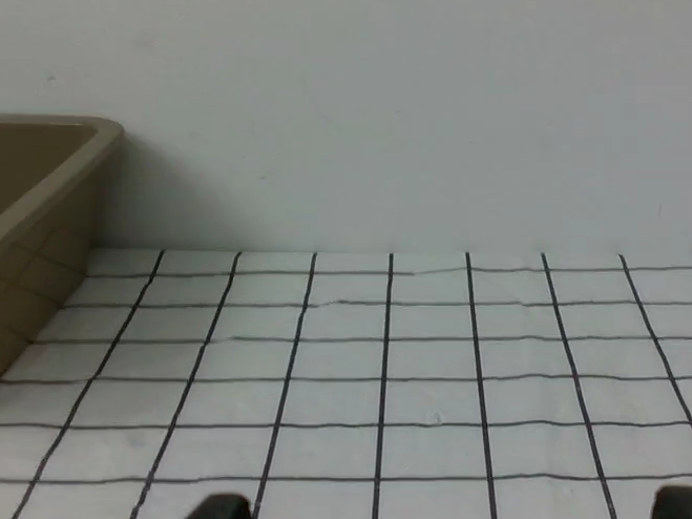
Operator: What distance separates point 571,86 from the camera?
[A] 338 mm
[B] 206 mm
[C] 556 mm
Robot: [C] 556 mm
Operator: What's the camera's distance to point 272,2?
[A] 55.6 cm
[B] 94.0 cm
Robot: [A] 55.6 cm
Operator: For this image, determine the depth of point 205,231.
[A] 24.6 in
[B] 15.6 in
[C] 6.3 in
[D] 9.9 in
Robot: [A] 24.6 in
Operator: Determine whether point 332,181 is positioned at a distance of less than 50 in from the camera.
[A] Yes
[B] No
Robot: [A] Yes
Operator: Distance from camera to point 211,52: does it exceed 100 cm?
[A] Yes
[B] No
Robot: [B] No
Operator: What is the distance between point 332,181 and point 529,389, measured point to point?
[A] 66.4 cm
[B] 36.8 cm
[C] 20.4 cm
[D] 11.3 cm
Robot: [C] 20.4 cm
